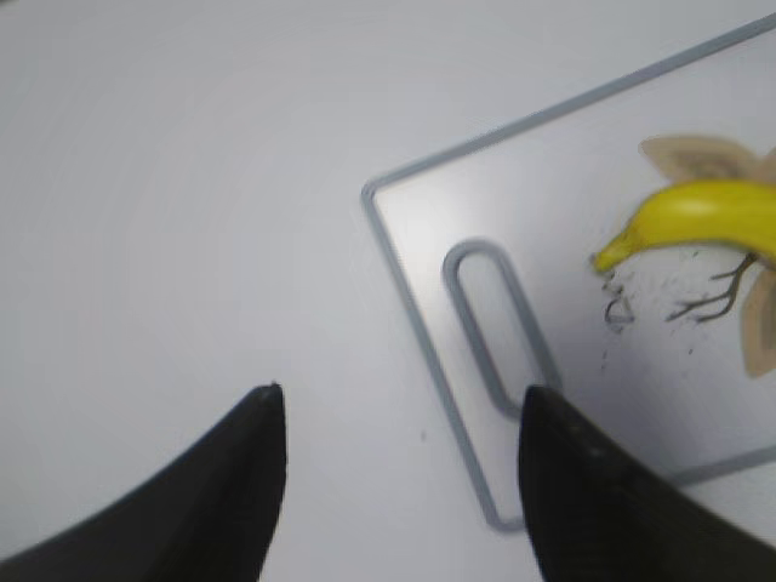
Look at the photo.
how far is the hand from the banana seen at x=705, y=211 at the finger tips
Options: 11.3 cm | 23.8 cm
23.8 cm
